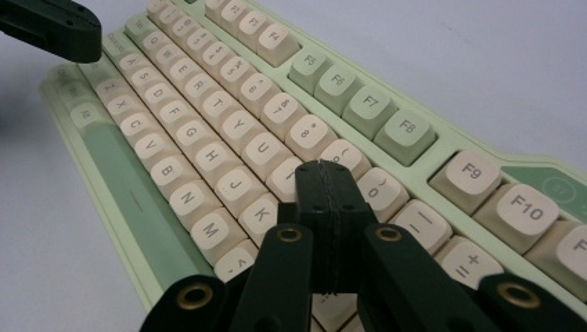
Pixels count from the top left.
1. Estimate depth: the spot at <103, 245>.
6 inches
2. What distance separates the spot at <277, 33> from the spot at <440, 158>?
4 inches
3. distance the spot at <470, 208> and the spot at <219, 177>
4 inches
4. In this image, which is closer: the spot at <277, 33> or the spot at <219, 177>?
the spot at <219, 177>
